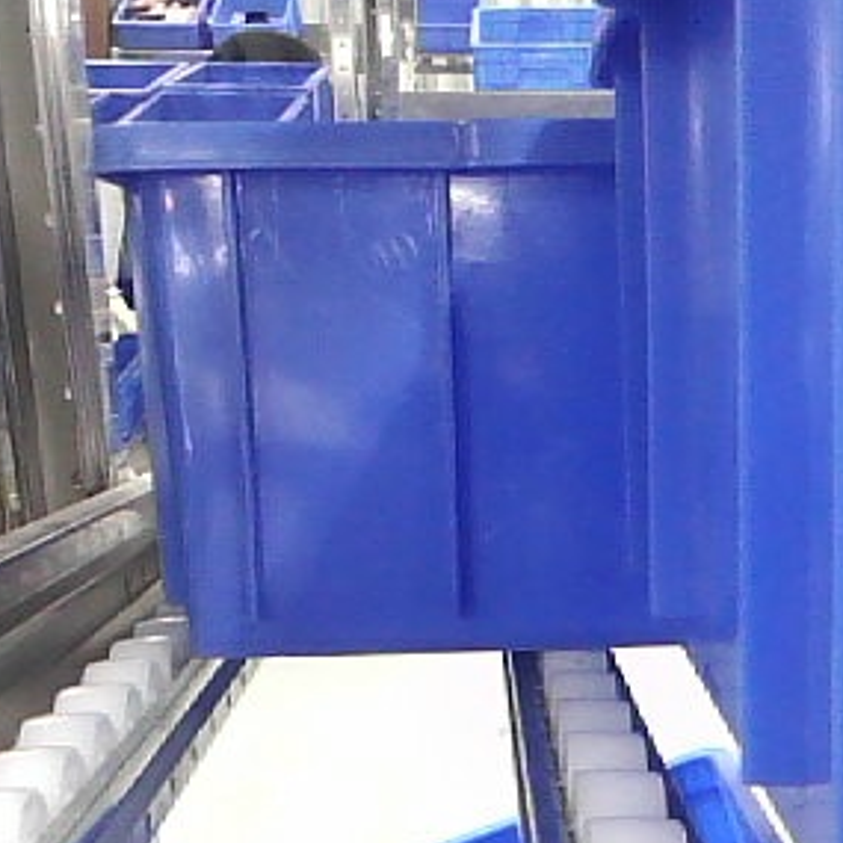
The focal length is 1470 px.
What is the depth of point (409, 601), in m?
0.54
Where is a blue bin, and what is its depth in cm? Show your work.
Location: (400, 462)
Endpoints: (351, 124), (424, 649)
Size in pixels = sqrt((424 - 351)**2 + (649 - 124)**2) = 530 px
Actual size ~ 18.5 cm
Depth = focal length * actual size / size in pixels = 1470 * 18.5 / 530 = 51.3 cm
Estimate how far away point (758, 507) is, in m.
0.27
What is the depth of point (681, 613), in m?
0.42
